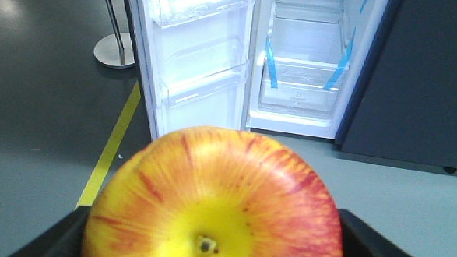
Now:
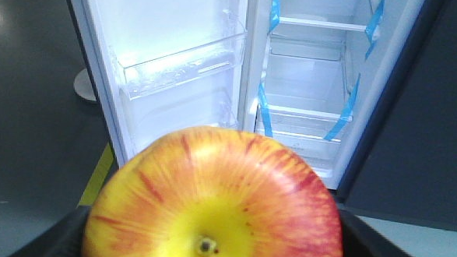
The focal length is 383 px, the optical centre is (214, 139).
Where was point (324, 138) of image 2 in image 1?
[323, 87]
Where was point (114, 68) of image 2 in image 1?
[150, 2]
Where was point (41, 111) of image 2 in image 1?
[65, 75]
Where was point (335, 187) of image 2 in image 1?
[334, 135]
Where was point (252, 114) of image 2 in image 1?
[260, 65]
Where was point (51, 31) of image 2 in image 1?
[70, 7]
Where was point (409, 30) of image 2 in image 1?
out of view
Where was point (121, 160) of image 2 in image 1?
[148, 96]
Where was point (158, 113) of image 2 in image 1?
[181, 51]
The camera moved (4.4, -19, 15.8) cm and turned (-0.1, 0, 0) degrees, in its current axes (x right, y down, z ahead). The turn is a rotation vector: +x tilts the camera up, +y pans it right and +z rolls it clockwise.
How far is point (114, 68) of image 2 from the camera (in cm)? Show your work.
In image 1: (150, 2)
Lens distortion: small
Corrected for the turn = (150, 2) rotated by (0.1, 0, 0) degrees = (150, 1)
Parallax in y = 1 - 68 = -67 px
Pixels from centre = 1 - 139 = -138 px
Depth = (focal length × move down - pixels from centre × move ahead) / parallax = (383 × (-19) - (-138) × 15.8) / (-67) = (-7277 - (-2180.4)) / (-67) = -5096.6 / (-67) = 76.1 cm
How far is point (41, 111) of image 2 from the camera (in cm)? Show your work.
In image 1: (65, 75)
Lens distortion: small
Corrected for the turn = (65, 75) rotated by (0.1, 0, 0) degrees = (65, 74)
Parallax in y = 74 - 111 = -37 px
Pixels from centre = 74 - 139 = -65 px
Depth = (focal length × move down - pixels from centre × move ahead) / parallax = (383 × (-19) - (-65) × 15.8) / (-37) = (-7277 - (-1027)) / (-37) = -6250 / (-37) = 168.9 cm
